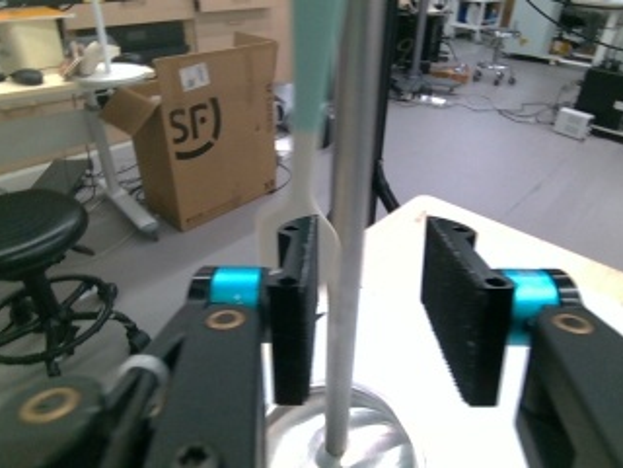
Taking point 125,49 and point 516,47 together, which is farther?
point 516,47

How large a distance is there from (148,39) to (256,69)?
1113 mm

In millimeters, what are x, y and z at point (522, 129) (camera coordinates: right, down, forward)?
(1463, -721, 2849)

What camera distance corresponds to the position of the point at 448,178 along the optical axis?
87.25 inches

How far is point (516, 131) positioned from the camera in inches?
111.14

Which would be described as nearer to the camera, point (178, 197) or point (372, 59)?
point (372, 59)

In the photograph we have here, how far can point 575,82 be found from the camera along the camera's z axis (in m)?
3.625

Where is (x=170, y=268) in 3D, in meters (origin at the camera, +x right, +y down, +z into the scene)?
(-0.518, 0.126, 1.580)

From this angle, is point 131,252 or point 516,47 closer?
point 131,252

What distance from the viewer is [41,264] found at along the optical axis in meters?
0.958

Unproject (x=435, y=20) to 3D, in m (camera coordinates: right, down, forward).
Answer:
(1.129, -1.944, 3.786)

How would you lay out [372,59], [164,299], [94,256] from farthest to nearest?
[94,256], [164,299], [372,59]

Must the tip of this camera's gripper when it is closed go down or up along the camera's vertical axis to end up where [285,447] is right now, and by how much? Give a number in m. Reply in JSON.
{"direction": "down", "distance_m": 0.167}

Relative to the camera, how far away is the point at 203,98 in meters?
1.567

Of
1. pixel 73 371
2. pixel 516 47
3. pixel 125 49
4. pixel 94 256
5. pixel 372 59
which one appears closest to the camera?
pixel 372 59

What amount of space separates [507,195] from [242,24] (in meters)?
1.967

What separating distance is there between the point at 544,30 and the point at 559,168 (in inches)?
117.85

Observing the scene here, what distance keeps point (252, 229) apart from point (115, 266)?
0.536m

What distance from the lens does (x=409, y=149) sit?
2541 millimetres

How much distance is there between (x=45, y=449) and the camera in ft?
0.157

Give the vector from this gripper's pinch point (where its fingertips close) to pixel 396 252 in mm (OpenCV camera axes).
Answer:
(103, 18, 472)

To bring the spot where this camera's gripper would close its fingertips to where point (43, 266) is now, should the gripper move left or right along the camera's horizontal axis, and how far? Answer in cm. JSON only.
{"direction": "left", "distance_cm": 61.4}

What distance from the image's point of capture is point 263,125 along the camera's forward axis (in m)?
1.845

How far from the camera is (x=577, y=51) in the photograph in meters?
4.597

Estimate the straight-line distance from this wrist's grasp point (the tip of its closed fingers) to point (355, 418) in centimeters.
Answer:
29.9

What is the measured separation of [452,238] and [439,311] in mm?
18

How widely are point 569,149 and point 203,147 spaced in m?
2.248
